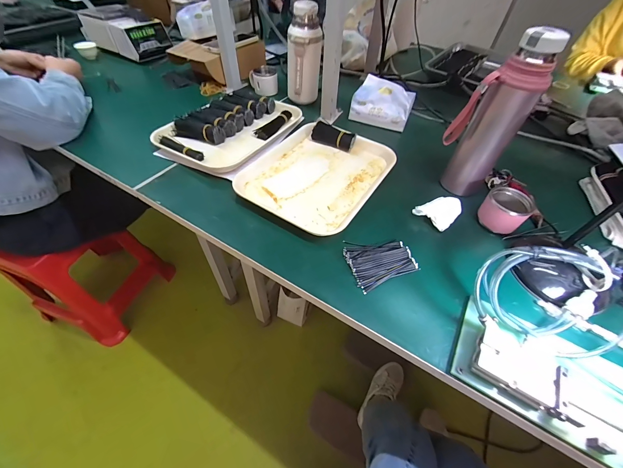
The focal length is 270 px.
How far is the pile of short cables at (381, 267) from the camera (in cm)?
42.4
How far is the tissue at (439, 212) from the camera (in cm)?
49.1
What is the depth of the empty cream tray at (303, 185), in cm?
54.8
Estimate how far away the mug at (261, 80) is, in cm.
76.2
